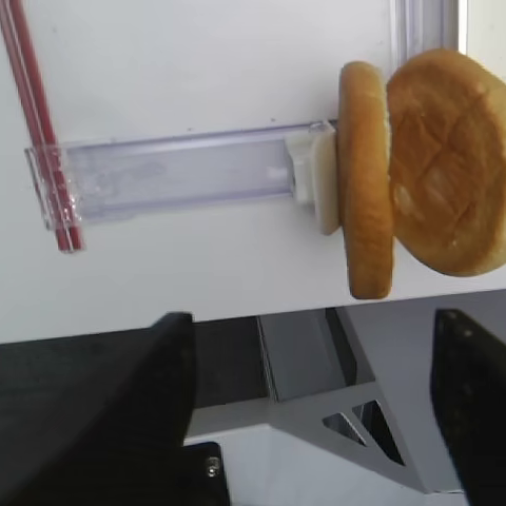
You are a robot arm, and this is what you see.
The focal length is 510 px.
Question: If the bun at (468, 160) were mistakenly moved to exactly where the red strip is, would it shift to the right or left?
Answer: left

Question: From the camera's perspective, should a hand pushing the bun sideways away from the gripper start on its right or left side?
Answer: left

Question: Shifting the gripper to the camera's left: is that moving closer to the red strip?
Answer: yes

